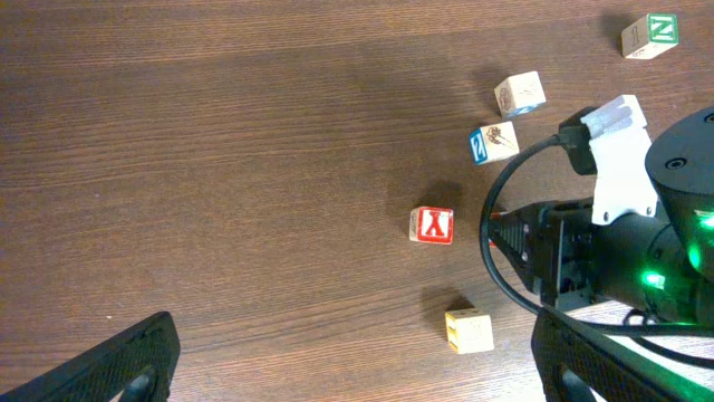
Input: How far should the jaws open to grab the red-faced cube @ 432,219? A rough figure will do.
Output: 4 centimeters.
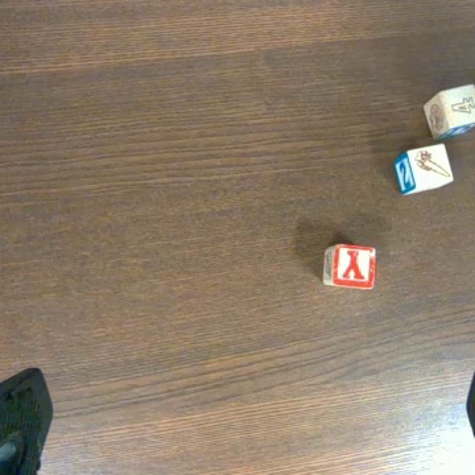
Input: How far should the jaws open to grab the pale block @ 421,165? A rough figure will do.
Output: 4 centimeters.
